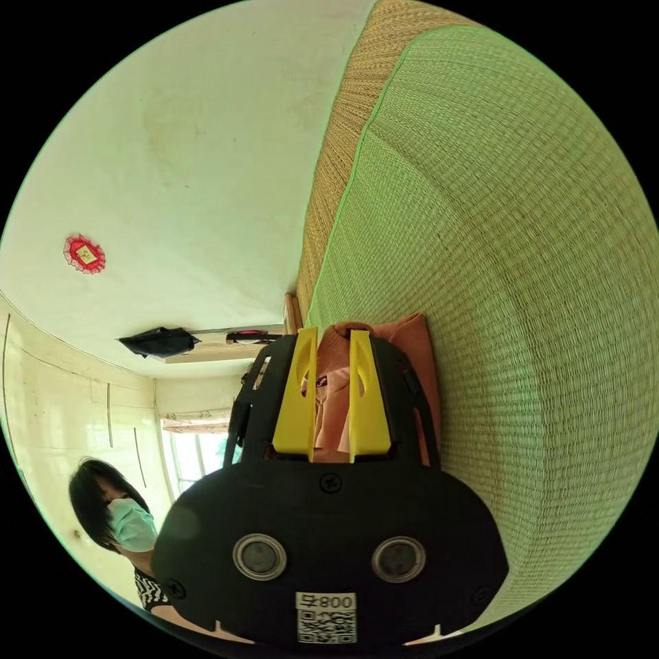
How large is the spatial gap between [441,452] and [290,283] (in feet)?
3.24

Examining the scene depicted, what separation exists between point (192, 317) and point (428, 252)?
1409 millimetres

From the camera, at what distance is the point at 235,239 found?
637 millimetres

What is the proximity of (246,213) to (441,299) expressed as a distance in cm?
66.9

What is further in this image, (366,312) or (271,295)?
(271,295)

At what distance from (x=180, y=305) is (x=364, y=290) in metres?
1.17

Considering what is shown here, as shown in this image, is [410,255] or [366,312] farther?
[366,312]

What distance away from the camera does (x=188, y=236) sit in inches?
21.40

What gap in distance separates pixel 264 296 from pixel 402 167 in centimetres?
104.5

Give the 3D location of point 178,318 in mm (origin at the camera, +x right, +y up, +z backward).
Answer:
(-1057, 104, -1066)

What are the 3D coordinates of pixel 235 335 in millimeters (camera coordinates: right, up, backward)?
(-789, -15, -1433)

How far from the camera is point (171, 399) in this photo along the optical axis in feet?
8.62

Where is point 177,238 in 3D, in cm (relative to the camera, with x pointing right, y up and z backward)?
(-58.7, 35.7, -53.0)

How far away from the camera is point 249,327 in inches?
56.27

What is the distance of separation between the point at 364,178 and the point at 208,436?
4.14m

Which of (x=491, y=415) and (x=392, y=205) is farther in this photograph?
(x=392, y=205)

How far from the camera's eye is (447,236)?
4.79 inches

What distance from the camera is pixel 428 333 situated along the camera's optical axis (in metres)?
0.16

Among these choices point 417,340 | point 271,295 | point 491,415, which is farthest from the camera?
point 271,295

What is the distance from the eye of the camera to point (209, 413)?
106.99 inches

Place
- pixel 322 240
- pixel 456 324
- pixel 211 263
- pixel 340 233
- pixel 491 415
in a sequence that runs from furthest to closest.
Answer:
pixel 211 263
pixel 322 240
pixel 340 233
pixel 456 324
pixel 491 415

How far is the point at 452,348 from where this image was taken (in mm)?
134

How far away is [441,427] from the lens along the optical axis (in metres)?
0.14
